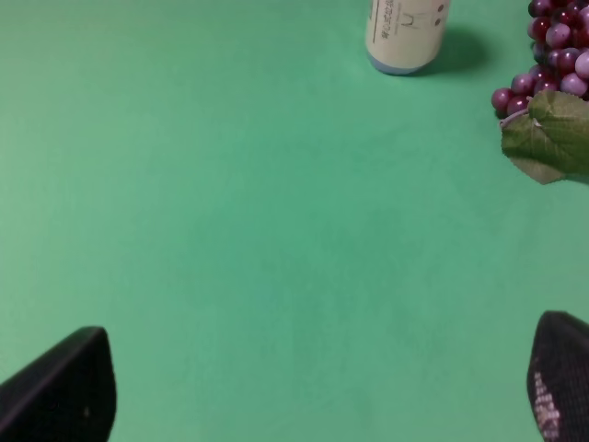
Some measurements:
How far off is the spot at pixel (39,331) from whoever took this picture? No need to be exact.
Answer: 35 cm
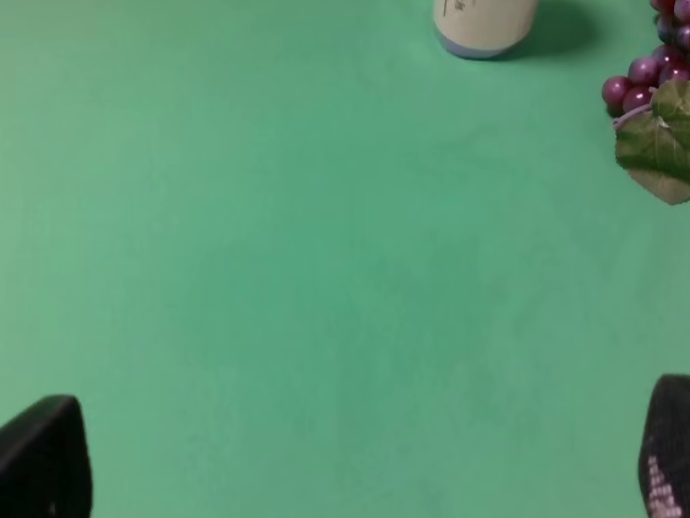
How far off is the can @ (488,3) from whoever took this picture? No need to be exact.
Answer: 41 cm
